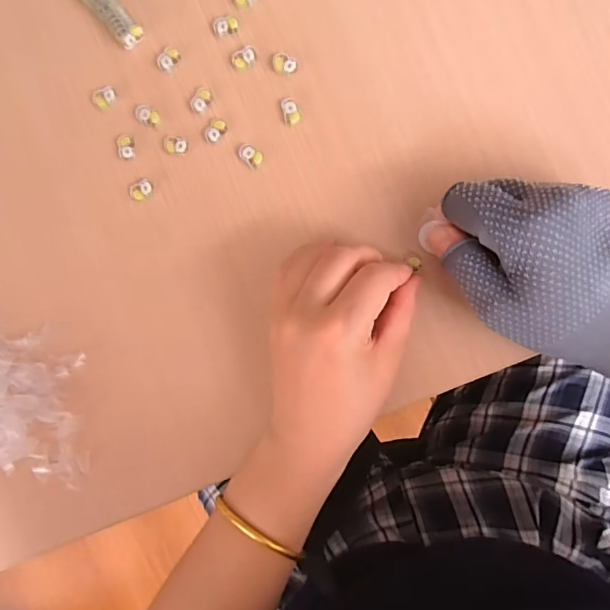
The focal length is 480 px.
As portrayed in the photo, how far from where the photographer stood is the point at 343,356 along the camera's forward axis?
9.45 inches

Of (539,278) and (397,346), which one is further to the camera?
(397,346)

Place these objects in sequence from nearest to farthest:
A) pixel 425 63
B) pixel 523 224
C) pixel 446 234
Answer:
pixel 523 224 < pixel 446 234 < pixel 425 63

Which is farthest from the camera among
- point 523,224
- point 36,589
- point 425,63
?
point 36,589

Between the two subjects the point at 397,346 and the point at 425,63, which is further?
the point at 425,63

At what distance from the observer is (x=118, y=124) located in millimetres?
323

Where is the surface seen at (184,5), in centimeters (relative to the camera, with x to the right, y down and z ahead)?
(-7.7, -19.3, 31.8)

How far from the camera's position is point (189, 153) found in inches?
12.49

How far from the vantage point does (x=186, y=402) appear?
324 millimetres

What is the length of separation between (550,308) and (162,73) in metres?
0.275

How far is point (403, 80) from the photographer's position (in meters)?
0.302

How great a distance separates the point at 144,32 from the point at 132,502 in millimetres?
308

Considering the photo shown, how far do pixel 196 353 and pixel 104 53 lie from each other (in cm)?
20.6

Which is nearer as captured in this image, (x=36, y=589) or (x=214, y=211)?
(x=214, y=211)

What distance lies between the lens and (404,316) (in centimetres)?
27.6

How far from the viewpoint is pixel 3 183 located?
0.330 meters

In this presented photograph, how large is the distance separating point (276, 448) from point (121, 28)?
27.7cm

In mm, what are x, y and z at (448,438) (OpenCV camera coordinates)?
(156, 145, 515)

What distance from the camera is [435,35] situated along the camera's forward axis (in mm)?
300

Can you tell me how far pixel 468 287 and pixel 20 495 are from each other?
12.59 inches

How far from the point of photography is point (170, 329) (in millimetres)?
320

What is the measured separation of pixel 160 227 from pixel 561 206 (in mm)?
238

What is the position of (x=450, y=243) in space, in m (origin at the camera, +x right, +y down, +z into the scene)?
(0.082, -0.034, 0.267)
